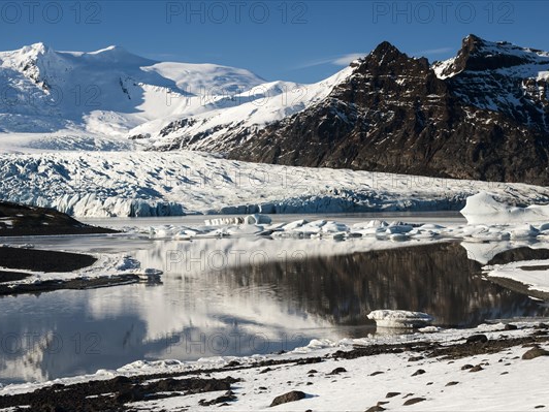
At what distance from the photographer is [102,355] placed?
16085 millimetres

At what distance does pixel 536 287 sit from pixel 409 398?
16.8 metres

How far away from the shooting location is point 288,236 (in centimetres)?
5526

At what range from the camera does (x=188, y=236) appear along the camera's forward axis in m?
54.6

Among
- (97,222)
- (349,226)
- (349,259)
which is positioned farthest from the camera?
(97,222)

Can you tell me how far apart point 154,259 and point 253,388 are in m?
26.7

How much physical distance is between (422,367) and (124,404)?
5004 mm

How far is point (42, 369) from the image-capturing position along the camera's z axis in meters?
14.9

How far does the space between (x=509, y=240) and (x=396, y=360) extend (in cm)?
3800

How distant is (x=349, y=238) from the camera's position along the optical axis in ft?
175

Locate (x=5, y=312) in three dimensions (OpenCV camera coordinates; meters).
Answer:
(-8.14, 3.22, 21.15)

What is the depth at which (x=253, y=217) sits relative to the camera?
203 feet

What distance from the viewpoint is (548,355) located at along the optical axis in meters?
10.9

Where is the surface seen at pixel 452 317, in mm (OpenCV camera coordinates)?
(5123, 3209, 20241)

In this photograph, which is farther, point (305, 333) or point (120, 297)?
point (120, 297)

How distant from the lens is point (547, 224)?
51.3 m

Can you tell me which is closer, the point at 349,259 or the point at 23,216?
the point at 349,259

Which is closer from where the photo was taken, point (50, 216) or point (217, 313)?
point (217, 313)

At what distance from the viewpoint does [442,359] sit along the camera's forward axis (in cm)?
1233

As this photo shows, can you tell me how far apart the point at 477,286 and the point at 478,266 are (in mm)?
6573

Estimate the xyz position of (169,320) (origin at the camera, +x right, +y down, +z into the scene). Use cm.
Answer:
(-305, 334, 2039)

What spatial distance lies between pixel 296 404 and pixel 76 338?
9.25 m

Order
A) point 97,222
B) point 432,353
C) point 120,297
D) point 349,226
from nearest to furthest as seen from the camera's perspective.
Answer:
1. point 432,353
2. point 120,297
3. point 349,226
4. point 97,222
